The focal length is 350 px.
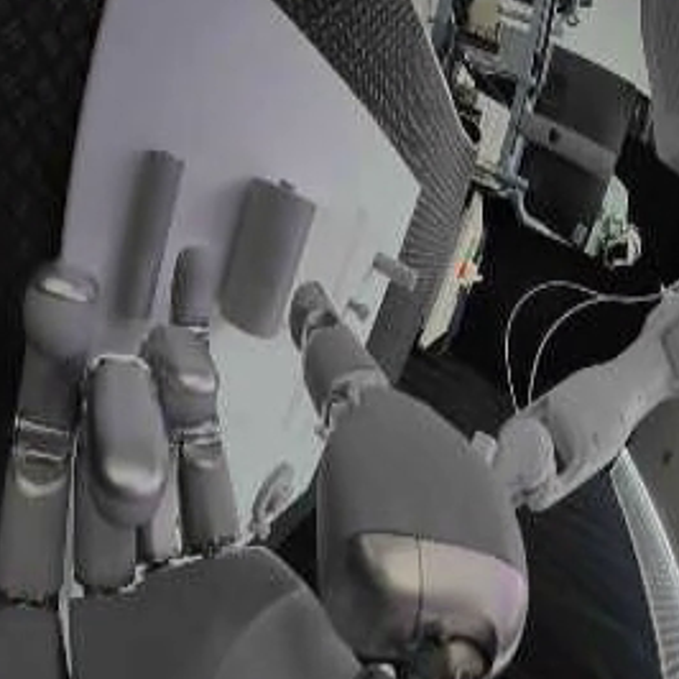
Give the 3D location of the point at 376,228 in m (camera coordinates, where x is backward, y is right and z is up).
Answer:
(-0.317, 0.036, 0.082)

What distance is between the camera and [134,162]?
0.099 m

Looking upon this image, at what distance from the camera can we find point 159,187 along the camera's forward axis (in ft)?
0.341

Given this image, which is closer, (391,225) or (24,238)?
(24,238)

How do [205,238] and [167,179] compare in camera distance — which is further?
[205,238]

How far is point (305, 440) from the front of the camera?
0.387 m

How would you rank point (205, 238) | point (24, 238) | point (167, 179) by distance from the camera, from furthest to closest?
1. point (205, 238)
2. point (167, 179)
3. point (24, 238)

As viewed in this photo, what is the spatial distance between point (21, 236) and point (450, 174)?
22.50 inches

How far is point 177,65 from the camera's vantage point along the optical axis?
0.325 feet

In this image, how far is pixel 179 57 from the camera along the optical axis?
98mm

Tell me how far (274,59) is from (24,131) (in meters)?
0.112

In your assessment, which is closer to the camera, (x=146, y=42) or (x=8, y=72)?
(x=8, y=72)

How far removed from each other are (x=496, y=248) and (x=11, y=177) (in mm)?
2825

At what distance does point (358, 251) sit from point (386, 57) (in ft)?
0.416

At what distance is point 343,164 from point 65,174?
0.587 feet

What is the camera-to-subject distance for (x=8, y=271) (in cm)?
7.4

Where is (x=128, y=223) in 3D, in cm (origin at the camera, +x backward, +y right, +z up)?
(-10.6, -7.6, 3.6)

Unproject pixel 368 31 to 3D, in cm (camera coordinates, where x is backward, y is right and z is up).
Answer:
(-20.0, 3.0, 16.4)

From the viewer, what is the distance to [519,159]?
118.1cm

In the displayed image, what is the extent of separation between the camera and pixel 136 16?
78mm

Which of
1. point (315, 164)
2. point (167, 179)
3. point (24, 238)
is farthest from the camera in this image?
point (315, 164)

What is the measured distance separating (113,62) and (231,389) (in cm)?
16.0

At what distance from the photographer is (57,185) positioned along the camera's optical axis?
0.264 feet
